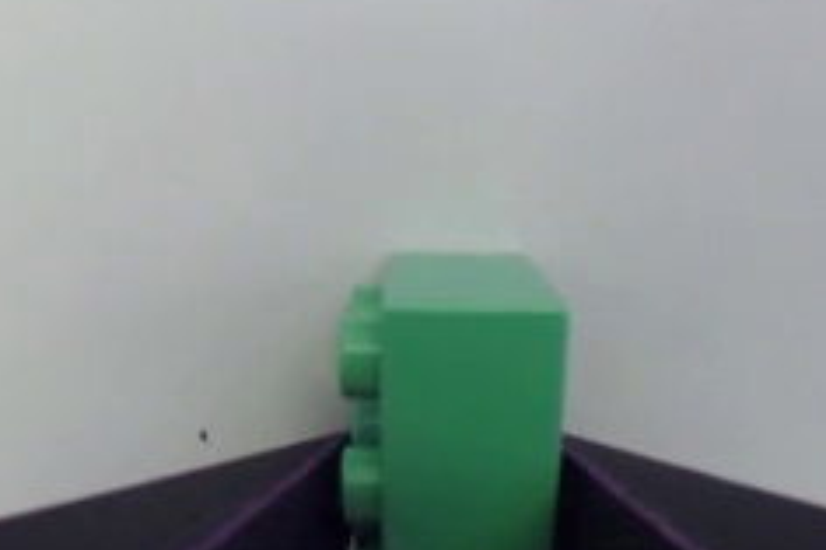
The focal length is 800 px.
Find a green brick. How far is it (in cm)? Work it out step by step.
Location: (456, 331)
Endpoints: (344, 509), (551, 509)
Size in the image = 551 - 344 = 207 px
Actual size: about 2.4 cm
Distance from the camera = focal length * actual size / size in the image = 800 * 2.4 / 207 = 9.3 cm
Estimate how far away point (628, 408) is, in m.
0.113
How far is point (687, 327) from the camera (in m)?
0.111
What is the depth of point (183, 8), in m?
0.102
